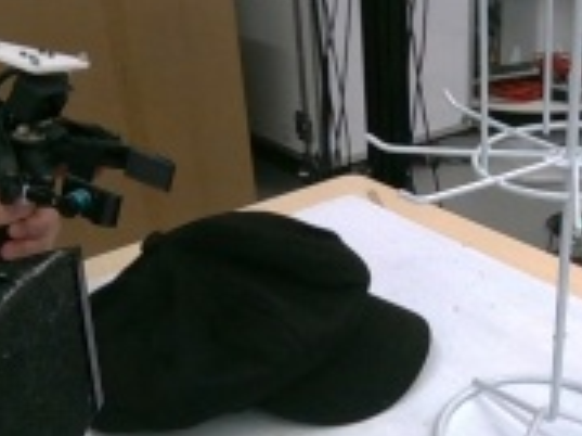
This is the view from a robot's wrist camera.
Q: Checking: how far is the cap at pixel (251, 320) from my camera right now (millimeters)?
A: 471 mm
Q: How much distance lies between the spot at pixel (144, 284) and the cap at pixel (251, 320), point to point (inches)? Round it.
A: 3 in
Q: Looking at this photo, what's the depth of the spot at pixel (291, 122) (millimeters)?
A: 2778 mm
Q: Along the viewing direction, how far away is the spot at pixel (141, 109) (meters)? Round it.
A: 2.33 m
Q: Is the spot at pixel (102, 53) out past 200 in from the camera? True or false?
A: false
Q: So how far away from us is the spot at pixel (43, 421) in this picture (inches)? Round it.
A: 3 in
